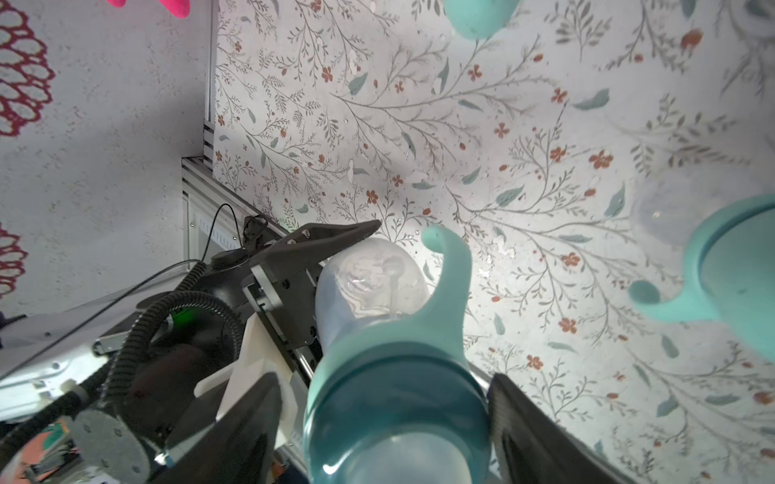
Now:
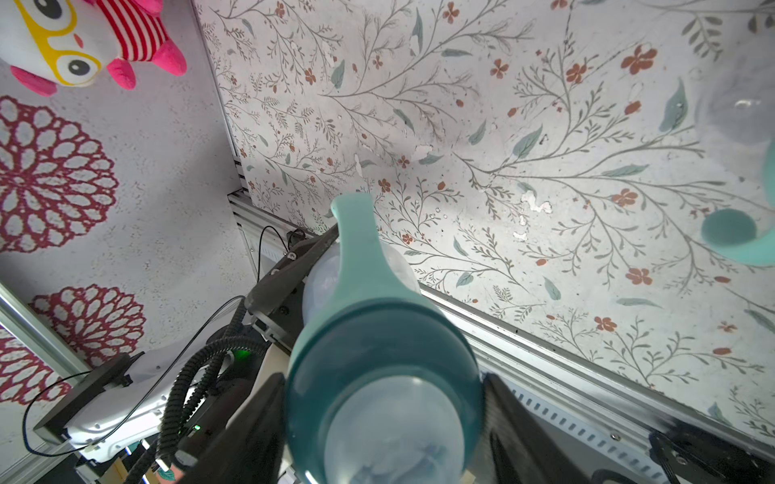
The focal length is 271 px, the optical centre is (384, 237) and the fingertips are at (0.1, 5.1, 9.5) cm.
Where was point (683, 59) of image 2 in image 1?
[628, 169]
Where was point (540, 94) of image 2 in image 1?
[527, 161]
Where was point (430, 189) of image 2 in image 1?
[415, 212]
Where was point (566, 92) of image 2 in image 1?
[547, 166]
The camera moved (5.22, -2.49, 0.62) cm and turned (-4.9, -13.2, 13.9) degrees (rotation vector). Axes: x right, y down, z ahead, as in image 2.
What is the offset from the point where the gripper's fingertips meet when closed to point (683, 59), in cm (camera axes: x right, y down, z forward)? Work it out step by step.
Match in image 1: (628, 169)
Lens distortion: small
Without the rotation = (628, 169) rotated by (4.9, 13.2, -13.9) degrees = (750, 33)
Parallax in x = 750 - 683 = 67 px
Pixels from centre = 750 - 384 = 366 px
Depth = (focal length * move right - pixels from centre * move ahead) / parallax = (271 * 5.22 - 366 * 0.62) / 67 = (1414.62 - 226.92) / 67 = 1187.7 / 67 = 17.7 cm
Right of the camera ~ 19.7 cm
Down from the camera ~ -10.9 cm
Offset = (right, down, depth) - fingertips = (19.7, -10.9, 17.7) - (0.1, 5.1, 9.5) = (19.6, -16.0, 8.2) cm
Is that point where the fingertips would close? no
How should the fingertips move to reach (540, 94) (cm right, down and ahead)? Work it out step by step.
Match in image 1: (527, 161)
Lens distortion: small
Without the rotation = (527, 161) rotated by (4.9, 13.2, -13.9) degrees = (595, 73)
Parallax in x = 595 - 540 = 55 px
Pixels from centre = 595 - 384 = 211 px
Depth = (focal length * move right - pixels from centre * move ahead) / parallax = (271 * 5.22 - 211 * 0.62) / 55 = (1414.62 - 130.82) / 55 = 1283.8 / 55 = 23.3 cm
Right of the camera ~ 13.4 cm
Down from the camera ~ -11.4 cm
Offset = (right, down, depth) - fingertips = (13.4, -11.4, 23.3) - (0.1, 5.1, 9.5) = (13.3, -16.5, 13.8) cm
Is that point where the fingertips would close? no
